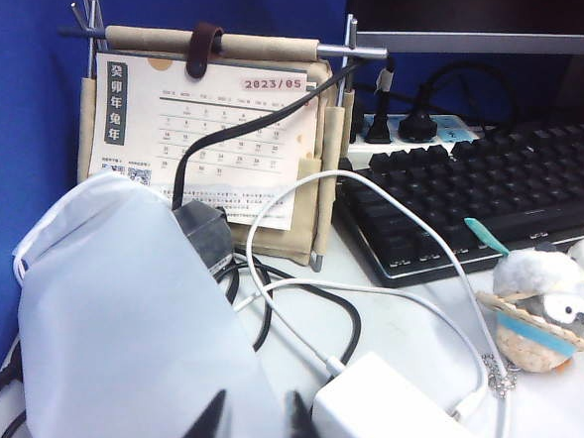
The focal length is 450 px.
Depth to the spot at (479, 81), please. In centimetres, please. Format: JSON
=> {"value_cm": 54.3}
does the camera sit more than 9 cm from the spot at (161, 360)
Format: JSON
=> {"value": true}
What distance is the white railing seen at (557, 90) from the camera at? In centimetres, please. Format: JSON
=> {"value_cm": null}
